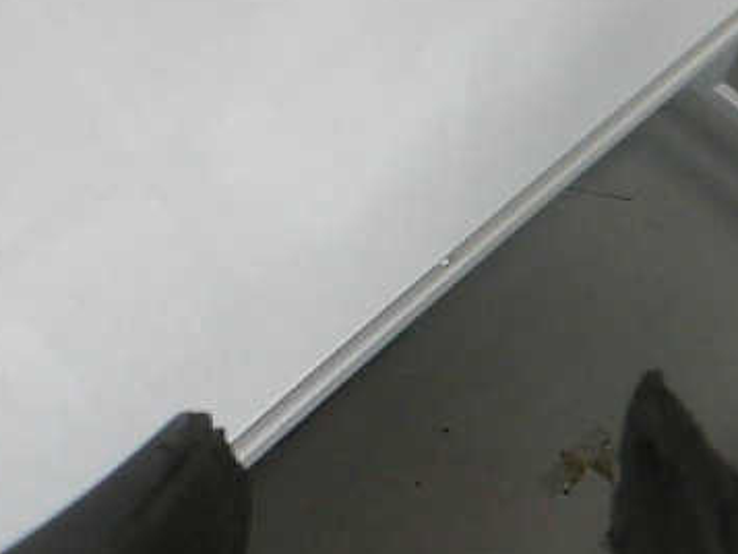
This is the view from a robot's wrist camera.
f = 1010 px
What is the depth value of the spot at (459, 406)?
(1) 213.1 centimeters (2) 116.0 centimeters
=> 2
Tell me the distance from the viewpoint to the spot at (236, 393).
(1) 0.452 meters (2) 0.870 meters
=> 1
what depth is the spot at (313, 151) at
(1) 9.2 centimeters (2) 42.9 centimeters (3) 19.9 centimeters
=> 2
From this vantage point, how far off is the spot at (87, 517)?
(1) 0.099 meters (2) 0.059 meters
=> 1
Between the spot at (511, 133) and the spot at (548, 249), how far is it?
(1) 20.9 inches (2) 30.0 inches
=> 2
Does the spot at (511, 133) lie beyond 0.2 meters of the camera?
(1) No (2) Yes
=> 2
